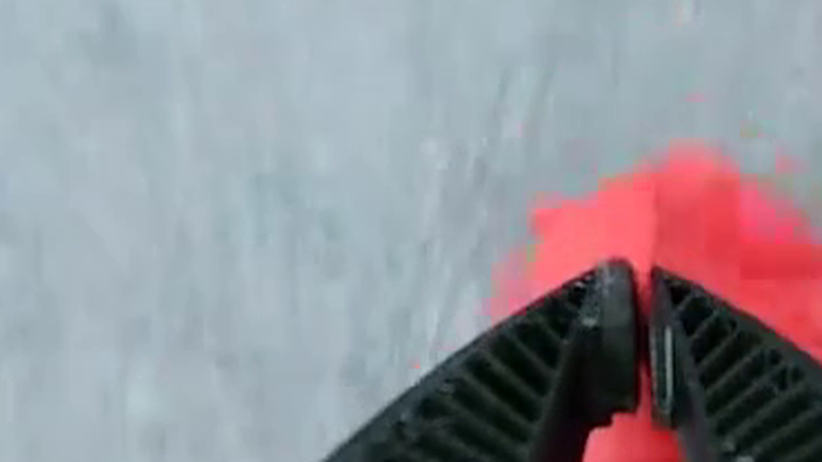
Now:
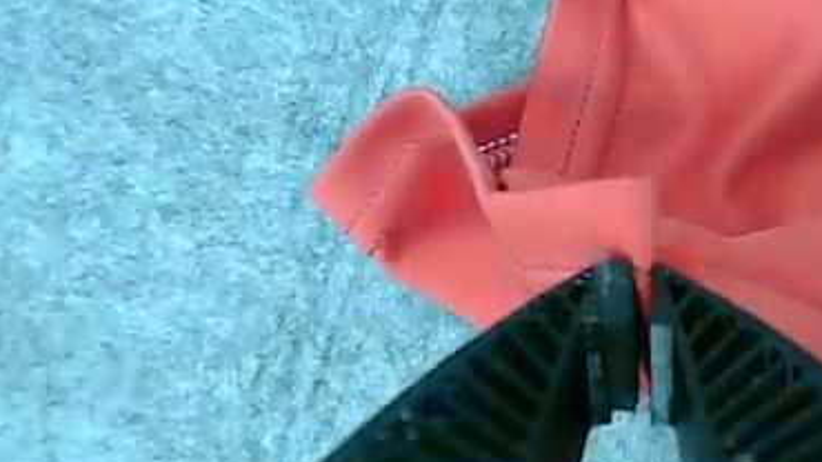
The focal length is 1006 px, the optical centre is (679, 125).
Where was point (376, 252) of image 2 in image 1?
out of view
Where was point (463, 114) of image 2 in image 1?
hidden
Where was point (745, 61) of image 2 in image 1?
hidden
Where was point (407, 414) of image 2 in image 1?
on the gripper
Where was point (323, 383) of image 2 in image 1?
out of view
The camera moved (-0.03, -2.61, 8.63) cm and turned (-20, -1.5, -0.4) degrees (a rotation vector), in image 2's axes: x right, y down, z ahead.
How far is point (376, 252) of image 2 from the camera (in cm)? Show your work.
In image 1: out of view, so can't triangulate
Depth ≈ 21.5 cm
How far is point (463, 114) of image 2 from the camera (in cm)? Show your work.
In image 1: hidden, so can't triangulate
Depth ≈ 20.6 cm
